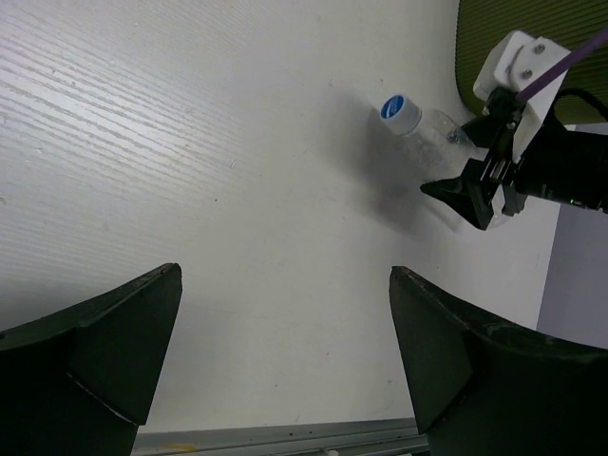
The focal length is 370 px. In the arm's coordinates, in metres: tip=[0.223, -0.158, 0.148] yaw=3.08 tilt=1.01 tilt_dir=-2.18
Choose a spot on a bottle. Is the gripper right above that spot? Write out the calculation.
Bottle: pixel (433, 142)
Going straight down, the gripper lands at: (163, 244)
Error right in the picture ≈ 0.235 m
Error up in the picture ≈ 0.085 m
Picture right, in the arm's axes = (cos(yaw), sin(yaw)) = (cos(3.08), sin(3.08)) = (-0.998, 0.062)
Picture up, in the arm's axes = (-sin(yaw), cos(yaw)) = (-0.062, -0.998)
Move = error right × picture right + error up × picture up = 0.235 × (-0.998, 0.062) + 0.085 × (-0.062, -0.998) = (-0.240, -0.070) m
Goal = tip + move = (0.223, -0.158) + (-0.240, -0.070) = (-0.017, -0.228) m
Distance to move = √((-0.240)² + (-0.070)²) = 0.250 m
Lined up (within 0.02 m)? 0.250 ≥ 0.02, so no
